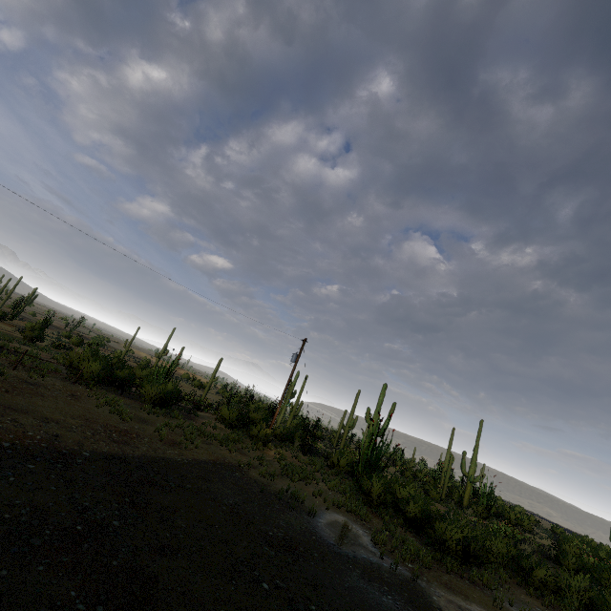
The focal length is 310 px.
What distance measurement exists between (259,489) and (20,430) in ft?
25.6

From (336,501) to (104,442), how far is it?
10153 mm

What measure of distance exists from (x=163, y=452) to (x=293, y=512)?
519cm

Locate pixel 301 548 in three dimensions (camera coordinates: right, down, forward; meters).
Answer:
(-0.11, 6.42, 8.08)

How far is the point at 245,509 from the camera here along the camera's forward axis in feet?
29.7

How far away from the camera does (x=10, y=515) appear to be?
4.71 m

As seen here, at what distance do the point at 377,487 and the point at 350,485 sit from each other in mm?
3191

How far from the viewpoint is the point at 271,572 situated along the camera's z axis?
6.31 meters

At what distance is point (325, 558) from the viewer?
26.8ft

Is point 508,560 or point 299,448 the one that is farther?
point 299,448

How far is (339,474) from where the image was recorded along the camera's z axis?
2145cm

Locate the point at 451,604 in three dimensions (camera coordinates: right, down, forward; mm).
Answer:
(4155, 8542, 8719)

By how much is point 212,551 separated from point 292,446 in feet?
67.4

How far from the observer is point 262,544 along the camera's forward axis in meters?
7.34

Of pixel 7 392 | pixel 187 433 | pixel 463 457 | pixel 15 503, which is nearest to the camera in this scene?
pixel 15 503

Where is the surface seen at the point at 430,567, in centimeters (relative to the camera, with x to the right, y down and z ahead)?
(442, 929, 1083)

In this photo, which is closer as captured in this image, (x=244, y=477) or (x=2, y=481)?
(x=2, y=481)

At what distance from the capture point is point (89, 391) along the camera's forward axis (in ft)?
49.5

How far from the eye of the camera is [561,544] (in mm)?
27297

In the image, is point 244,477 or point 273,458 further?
point 273,458

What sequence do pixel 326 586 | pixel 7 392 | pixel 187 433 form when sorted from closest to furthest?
pixel 326 586
pixel 7 392
pixel 187 433

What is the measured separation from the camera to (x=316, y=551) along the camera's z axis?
833 cm

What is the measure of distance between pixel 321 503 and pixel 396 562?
187 inches
